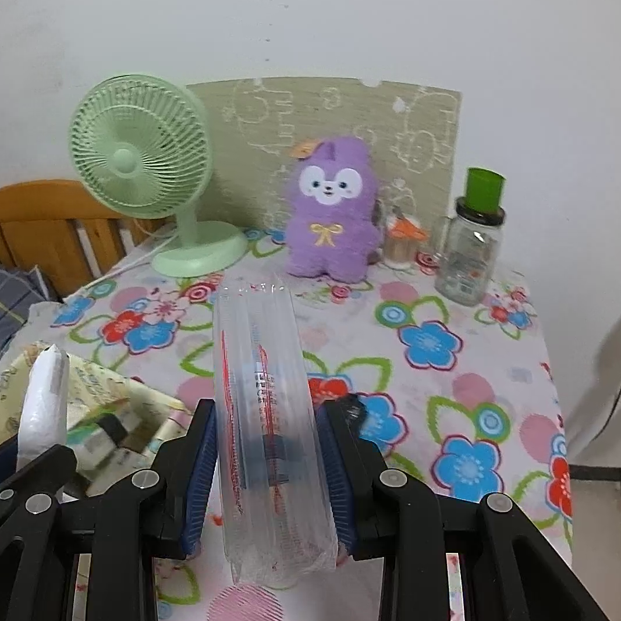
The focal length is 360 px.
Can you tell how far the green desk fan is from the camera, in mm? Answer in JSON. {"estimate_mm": 379}
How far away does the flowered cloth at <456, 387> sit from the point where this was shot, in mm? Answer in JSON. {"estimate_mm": 356}
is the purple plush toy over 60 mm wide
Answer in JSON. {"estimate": true}
